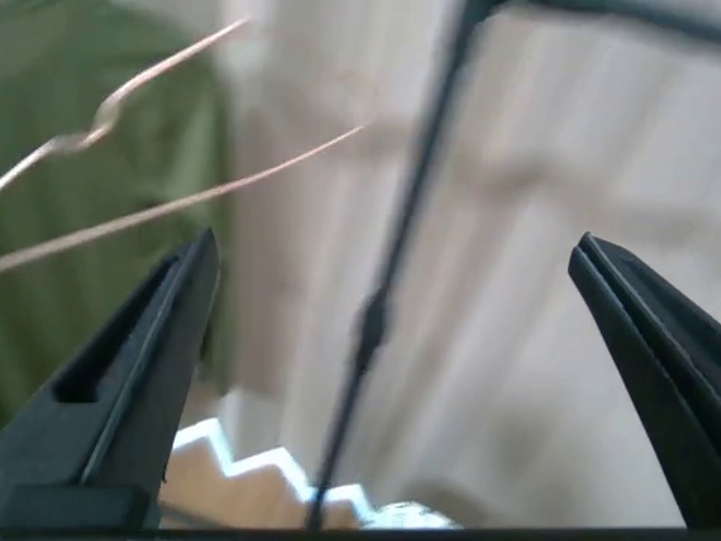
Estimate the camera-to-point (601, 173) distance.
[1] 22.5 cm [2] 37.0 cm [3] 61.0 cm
[3]

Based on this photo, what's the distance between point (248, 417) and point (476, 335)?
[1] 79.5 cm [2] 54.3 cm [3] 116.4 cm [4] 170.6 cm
[2]

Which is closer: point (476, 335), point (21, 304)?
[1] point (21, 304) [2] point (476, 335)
[1]

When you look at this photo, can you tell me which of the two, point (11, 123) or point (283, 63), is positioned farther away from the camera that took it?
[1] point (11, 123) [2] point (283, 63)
[2]

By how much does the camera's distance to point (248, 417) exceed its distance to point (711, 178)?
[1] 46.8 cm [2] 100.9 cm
[1]

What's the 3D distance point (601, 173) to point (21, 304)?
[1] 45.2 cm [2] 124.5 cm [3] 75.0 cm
[3]

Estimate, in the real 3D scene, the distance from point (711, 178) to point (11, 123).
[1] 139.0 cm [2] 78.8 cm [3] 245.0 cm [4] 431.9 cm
[2]

